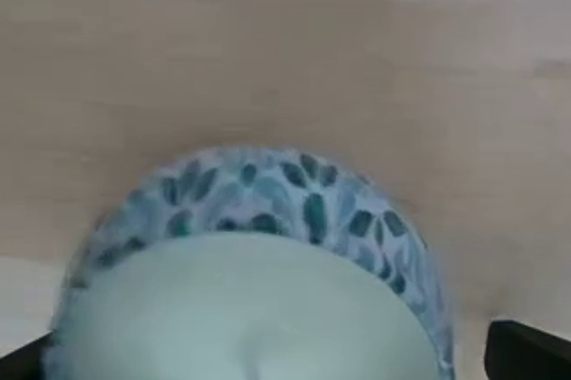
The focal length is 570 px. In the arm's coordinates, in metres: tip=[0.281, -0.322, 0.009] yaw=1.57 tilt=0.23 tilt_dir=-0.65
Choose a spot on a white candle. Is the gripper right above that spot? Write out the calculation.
White candle: at (251, 368)
Spot straight below the gripper: (280, 344)
Error right in the picture: about -0.004 m
Error up in the picture: about 0.008 m, ignoring height (the point only appears below the landing spot because of the viewpoint)
Picture right, in the arm's axes = (cos(yaw), sin(yaw)) = (cos(1.57), sin(1.57)) = (0.001, 1.000)
Picture up, in the arm's axes = (-sin(yaw), cos(yaw)) = (-1.000, 0.001)
Move = error right * picture right + error up * picture up = -0.004 * (0.001, 1.000) + 0.008 * (-1.000, 0.001) = (-0.008, -0.004) m
Goal = tip + move = (0.281, -0.322) + (-0.008, -0.004) = (0.273, -0.326) m
Length of the move = sqrt((-0.008)^2 + (-0.004)^2) = 0.009 m
Lined up (within 0.02 m)? 0.009 < 0.02, so yes
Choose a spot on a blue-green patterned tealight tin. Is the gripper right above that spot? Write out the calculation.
Blue-green patterned tealight tin: at (241, 188)
Spot straight below the gripper: (280, 344)
Error right in the picture: about -0.007 m
Error up in the picture: about 0.037 m
Picture right, in the arm's axes = (cos(yaw), sin(yaw)) = (cos(1.57), sin(1.57)) = (0.001, 1.000)
Picture up, in the arm's axes = (-sin(yaw), cos(yaw)) = (-1.000, 0.001)
Move = error right * picture right + error up * picture up = -0.007 * (0.001, 1.000) + 0.037 * (-1.000, 0.001) = (-0.037, -0.007) m
Goal = tip + move = (0.281, -0.322) + (-0.037, -0.007) = (0.244, -0.329) m
Length of the move = sqrt((-0.037)^2 + (-0.007)^2) = 0.038 m
Lined up (within 0.02 m)? 0.038 >= 0.02, so no
